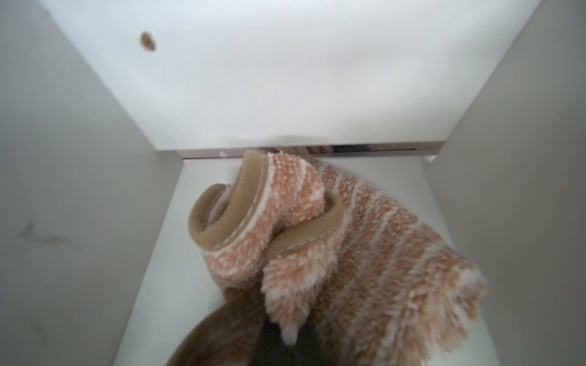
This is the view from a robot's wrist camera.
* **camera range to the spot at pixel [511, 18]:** 7 centimetres.
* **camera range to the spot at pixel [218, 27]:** 7 centimetres.
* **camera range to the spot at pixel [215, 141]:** 12 centimetres.
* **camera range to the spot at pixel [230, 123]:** 11 centimetres.
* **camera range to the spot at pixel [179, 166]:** 15 centimetres.
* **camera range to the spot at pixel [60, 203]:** 8 centimetres.
